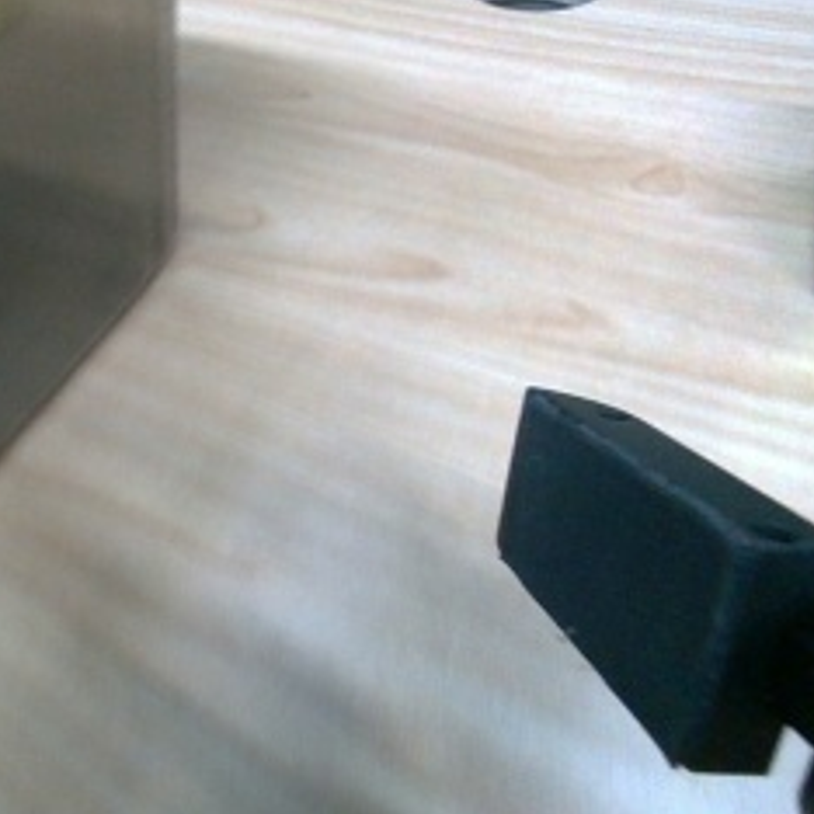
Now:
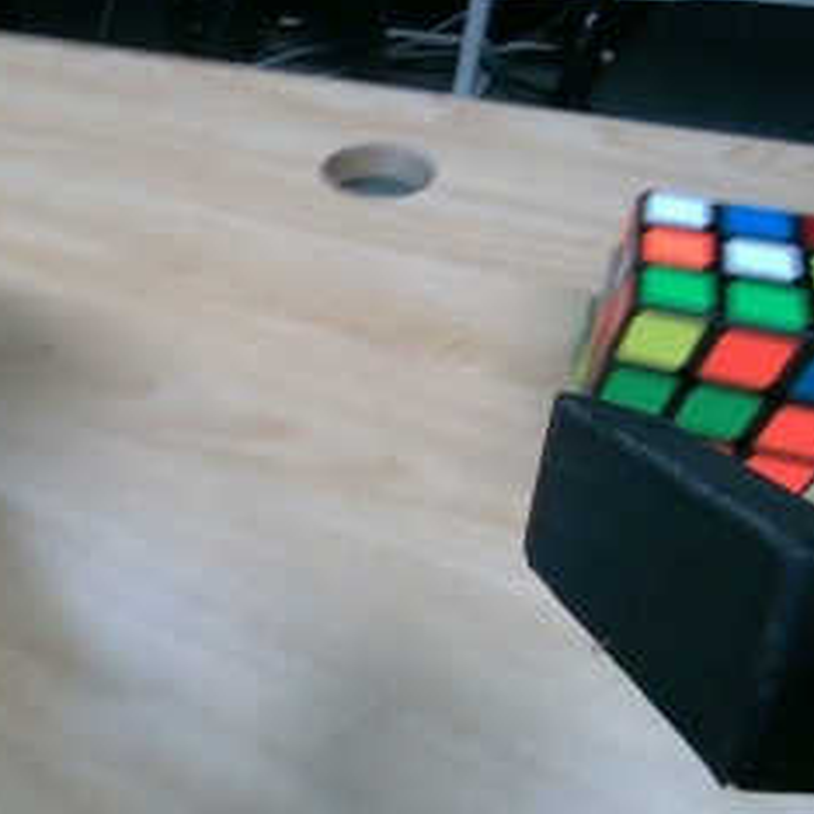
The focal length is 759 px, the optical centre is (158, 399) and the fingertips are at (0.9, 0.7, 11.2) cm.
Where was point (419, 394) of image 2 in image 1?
[608, 230]
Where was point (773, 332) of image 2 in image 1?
out of view
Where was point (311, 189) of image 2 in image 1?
[452, 3]
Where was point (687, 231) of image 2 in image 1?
out of view
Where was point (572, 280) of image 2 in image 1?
[806, 97]
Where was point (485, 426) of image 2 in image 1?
[700, 267]
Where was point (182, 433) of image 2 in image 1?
[305, 272]
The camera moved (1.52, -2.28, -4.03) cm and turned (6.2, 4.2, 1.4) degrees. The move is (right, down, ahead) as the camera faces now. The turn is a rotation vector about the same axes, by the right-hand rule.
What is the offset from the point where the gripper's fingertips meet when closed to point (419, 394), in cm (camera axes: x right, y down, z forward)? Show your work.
Same point in image 1: (608, 230)
Lens distortion: small
With the camera's turn undone = (608, 230) rotated by (-6.2, -4.2, -1.4) degrees = (526, 310)
Shift in x = 526 - 419 = 107 px
Pixels from centre = 526 - 158 = 368 px
Depth = (focal length * move right - pixels from centre * move ahead) / shift = (759 * 1.52 - 368 * (-4.03)) / 107 = (1153.68 - (-1483.04)) / 107 = 2636.72 / 107 = 24.6 cm
Right of the camera = (x - centre x) * depth / focal length = (419 - 158) * 24.6 / 759 = 8.5 cm
Down from the camera = (y - centre y) * depth / focal length = (394 - 399) * 24.6 / 759 = -0.2 cm
From the fingertips = (right, down, depth) - fingertips = (8.5, -0.2, 24.6) - (0.9, 0.7, 11.2) = (7.6, -0.9, 13.4) cm
Between the fingers? no
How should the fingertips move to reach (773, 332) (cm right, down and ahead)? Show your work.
Same point in image 1: out of view, so can't triangulate
Depth ≈ 17.2 cm
Right of the camera ≈ 14.1 cm
Down from the camera ≈ -1.5 cm
From the fingertips = (right, down, depth) - fingertips = (14.1, -1.5, 17.2) - (0.9, 0.7, 11.2) = (13.2, -2.2, 6.0) cm
Between the fingers? no
